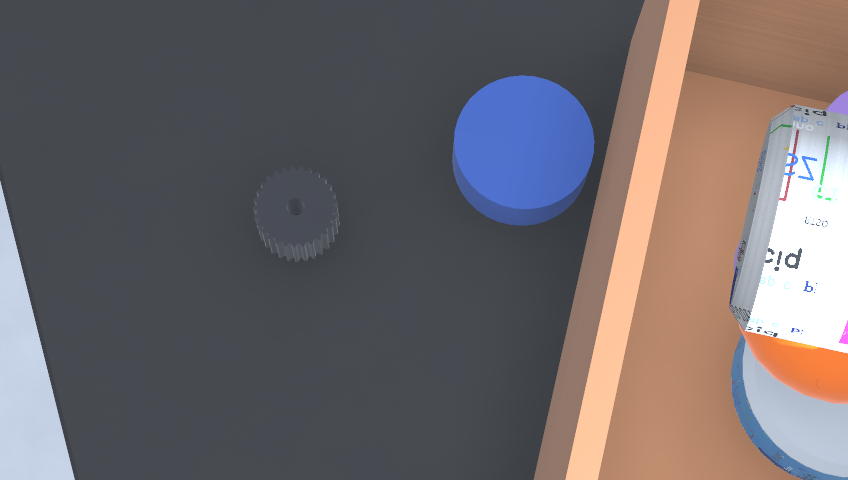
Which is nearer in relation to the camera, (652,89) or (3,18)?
(652,89)

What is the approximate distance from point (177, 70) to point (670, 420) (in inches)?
10.21

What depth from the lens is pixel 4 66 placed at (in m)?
0.792

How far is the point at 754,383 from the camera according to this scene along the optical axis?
72.2 centimetres

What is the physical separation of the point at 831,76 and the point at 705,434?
0.158 meters

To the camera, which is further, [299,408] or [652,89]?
[299,408]

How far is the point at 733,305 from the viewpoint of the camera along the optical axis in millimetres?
576

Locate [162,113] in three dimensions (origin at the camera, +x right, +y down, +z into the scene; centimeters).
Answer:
(-11.3, -5.5, 78.7)

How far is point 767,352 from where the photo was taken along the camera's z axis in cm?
64.3

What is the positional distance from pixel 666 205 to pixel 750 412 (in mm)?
101

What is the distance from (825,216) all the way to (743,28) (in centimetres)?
20.5

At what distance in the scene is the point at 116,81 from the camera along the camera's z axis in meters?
0.791

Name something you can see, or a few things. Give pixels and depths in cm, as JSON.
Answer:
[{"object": "cylinder", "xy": [522, 150], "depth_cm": 75.8}]

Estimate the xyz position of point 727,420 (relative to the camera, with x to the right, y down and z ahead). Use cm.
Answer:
(12.5, 7.5, 75.2)

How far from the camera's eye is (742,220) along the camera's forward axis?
0.775 m

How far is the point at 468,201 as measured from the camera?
77.8cm

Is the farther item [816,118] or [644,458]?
[644,458]

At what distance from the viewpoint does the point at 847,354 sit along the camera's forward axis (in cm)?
62.3
